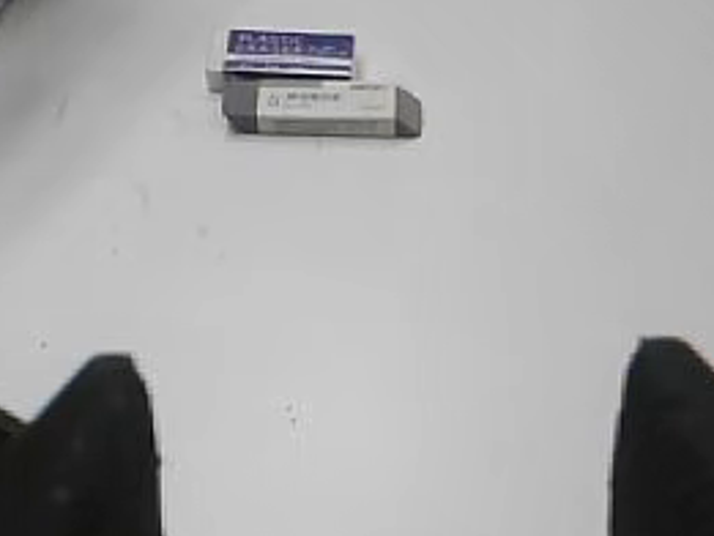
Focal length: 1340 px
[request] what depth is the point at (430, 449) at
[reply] 37.4 cm.
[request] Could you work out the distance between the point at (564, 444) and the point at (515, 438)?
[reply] 1.4 cm.
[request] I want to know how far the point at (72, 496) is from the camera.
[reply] 9.4 cm.
